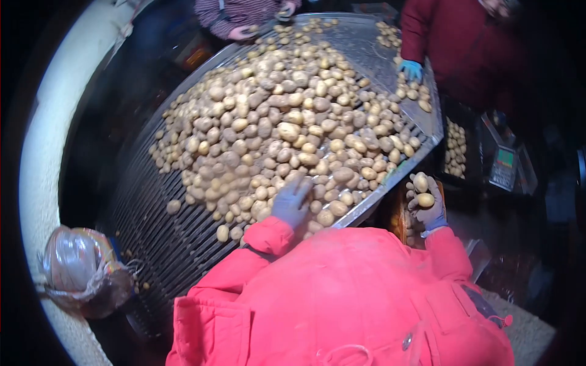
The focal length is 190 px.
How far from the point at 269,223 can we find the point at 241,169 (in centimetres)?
20.8

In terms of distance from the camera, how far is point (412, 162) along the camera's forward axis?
1.674ft

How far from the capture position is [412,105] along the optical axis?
578 millimetres

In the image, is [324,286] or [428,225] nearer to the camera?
[324,286]

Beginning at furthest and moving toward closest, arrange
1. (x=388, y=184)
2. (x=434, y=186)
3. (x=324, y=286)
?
(x=388, y=184), (x=434, y=186), (x=324, y=286)

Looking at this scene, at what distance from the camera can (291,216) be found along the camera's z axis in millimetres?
444

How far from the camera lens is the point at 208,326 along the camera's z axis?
0.135m

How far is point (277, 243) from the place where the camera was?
1.261ft

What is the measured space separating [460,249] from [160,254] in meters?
1.114

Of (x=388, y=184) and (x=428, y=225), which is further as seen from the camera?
(x=388, y=184)

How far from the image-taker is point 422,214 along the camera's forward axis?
437 millimetres

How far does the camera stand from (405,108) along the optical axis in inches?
22.86

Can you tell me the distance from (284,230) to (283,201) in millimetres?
73

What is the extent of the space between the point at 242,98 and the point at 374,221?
32.53 inches

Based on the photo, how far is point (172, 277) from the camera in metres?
0.624

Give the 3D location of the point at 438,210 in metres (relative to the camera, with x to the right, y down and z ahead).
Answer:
(0.349, 0.046, 0.401)

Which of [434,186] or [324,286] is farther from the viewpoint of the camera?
[434,186]

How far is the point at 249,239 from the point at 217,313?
23.9 cm

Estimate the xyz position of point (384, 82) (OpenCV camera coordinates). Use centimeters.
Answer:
(31.5, -44.1, 60.5)

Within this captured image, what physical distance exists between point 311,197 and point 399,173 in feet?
0.894

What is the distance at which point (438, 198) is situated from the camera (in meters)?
0.401

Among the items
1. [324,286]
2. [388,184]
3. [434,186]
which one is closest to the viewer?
[324,286]

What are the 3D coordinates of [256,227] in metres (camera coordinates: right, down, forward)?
(-0.110, 0.078, 0.412)
